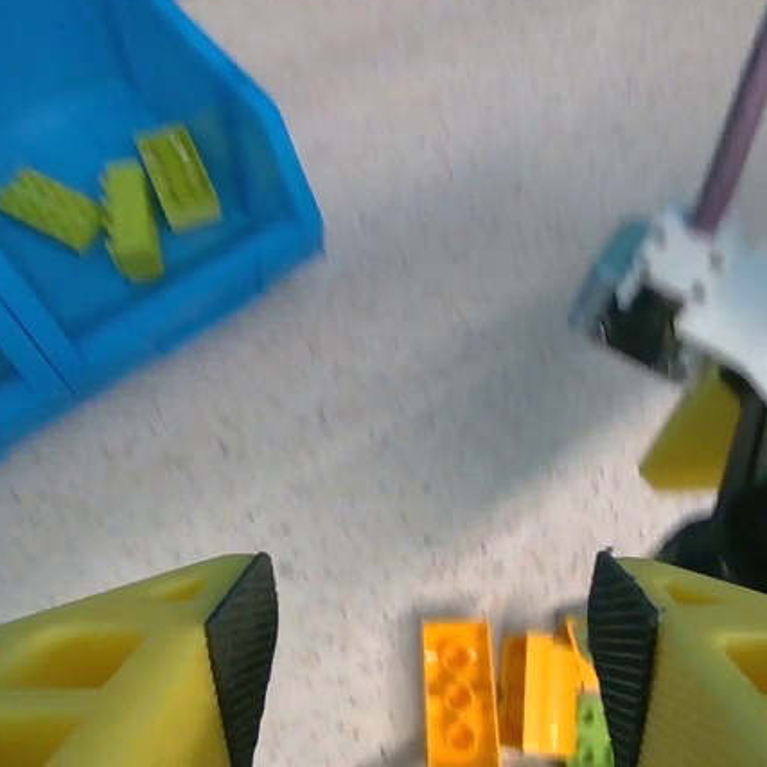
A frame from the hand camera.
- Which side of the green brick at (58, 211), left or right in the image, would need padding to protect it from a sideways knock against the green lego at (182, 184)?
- Right
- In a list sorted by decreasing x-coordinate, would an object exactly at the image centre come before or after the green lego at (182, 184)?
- Before
